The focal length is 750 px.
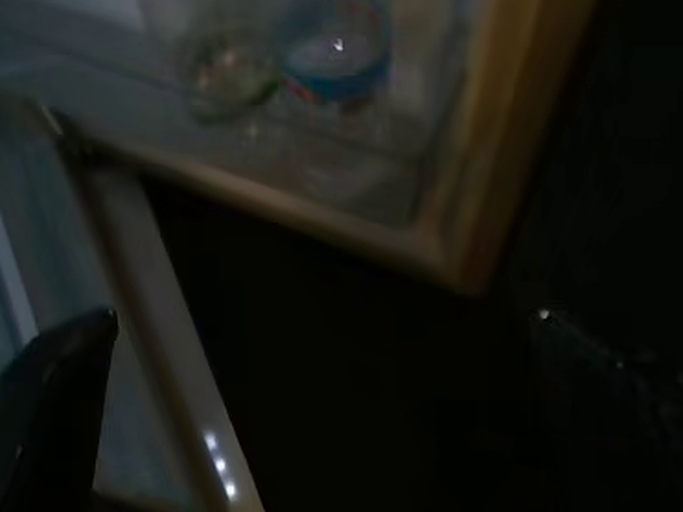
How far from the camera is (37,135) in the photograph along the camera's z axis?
699 millimetres

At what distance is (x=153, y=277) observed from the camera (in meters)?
0.762

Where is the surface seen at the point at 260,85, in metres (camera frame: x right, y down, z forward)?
(-0.045, -0.095, 0.416)

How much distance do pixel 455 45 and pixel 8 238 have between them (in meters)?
0.304

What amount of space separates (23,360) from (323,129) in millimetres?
351

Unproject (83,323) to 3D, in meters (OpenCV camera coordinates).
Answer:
(-0.035, 0.009, 0.100)

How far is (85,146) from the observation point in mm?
786

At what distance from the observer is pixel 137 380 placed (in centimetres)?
68.6

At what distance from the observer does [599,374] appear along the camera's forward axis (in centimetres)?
9.2

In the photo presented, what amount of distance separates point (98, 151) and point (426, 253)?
37.0 cm

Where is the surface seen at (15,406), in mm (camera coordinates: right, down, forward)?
(-35, 16, 78)

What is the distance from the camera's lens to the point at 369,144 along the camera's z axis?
44.1cm

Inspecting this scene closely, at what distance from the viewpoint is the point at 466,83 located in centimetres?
40.1

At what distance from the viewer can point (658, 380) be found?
8.7cm

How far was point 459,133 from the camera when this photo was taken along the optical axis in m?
0.441
